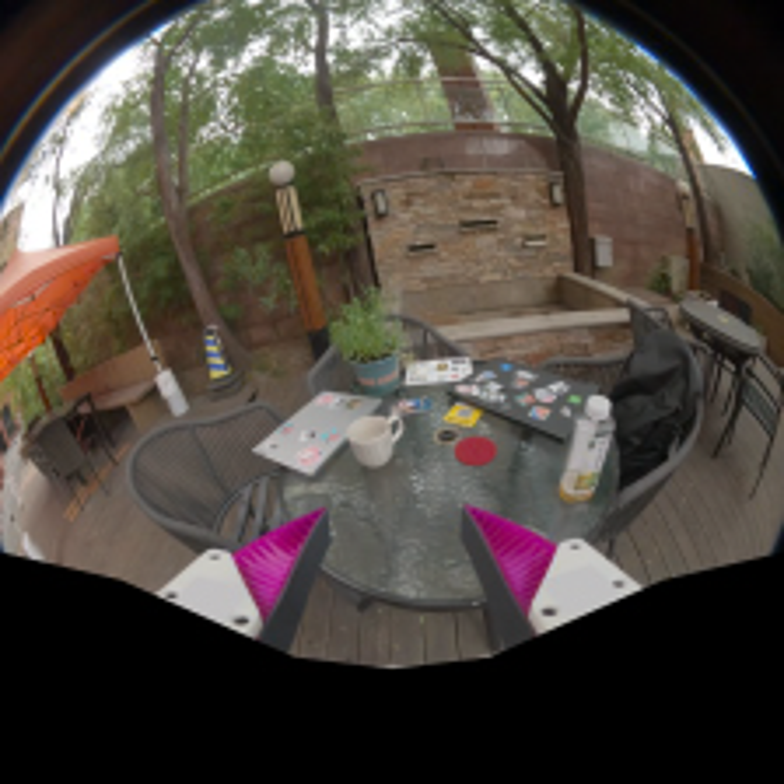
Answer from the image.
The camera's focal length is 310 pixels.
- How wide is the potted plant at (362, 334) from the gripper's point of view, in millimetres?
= 176
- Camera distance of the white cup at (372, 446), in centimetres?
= 59
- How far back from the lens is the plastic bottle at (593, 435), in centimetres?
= 39
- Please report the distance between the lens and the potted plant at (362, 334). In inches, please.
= 32
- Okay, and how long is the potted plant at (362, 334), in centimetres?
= 27
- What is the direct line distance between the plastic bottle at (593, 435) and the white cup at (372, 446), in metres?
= 0.40
